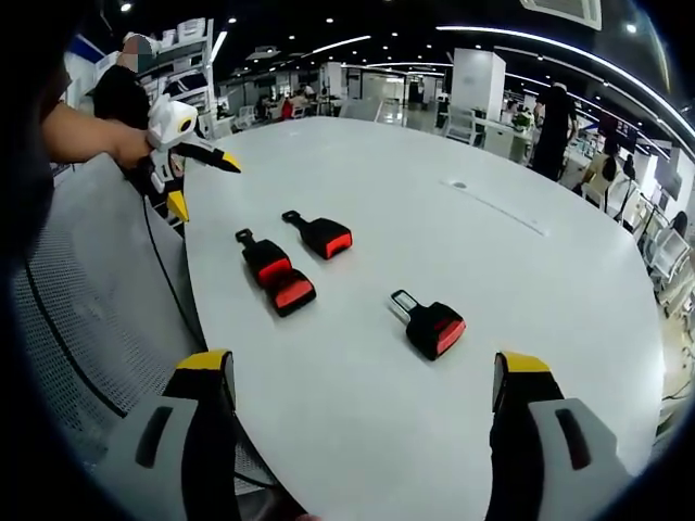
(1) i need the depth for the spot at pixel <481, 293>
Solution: 28.0 cm
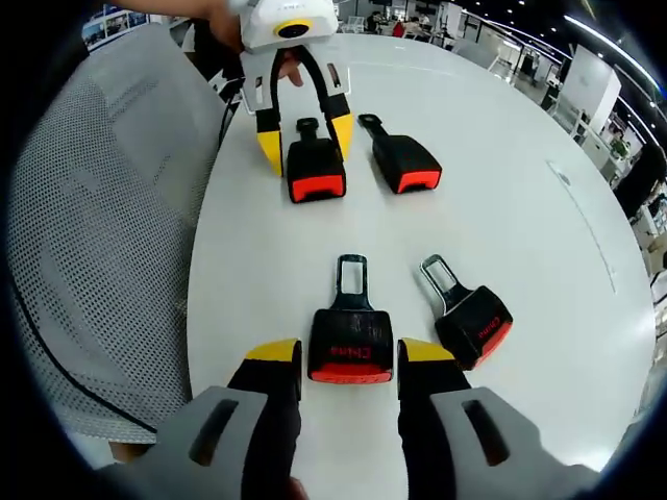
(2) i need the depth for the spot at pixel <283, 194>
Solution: 20.0 cm
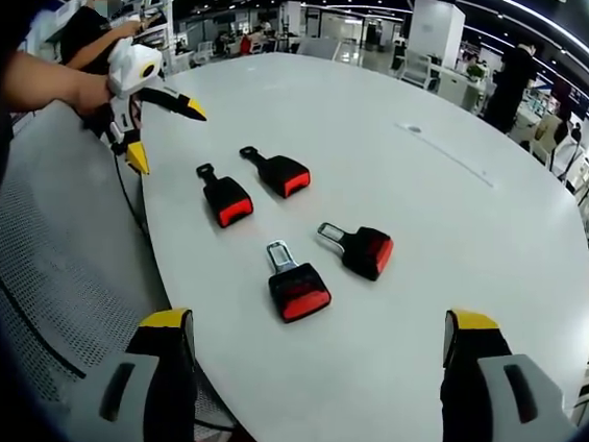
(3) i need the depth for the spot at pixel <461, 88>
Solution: 223.3 cm
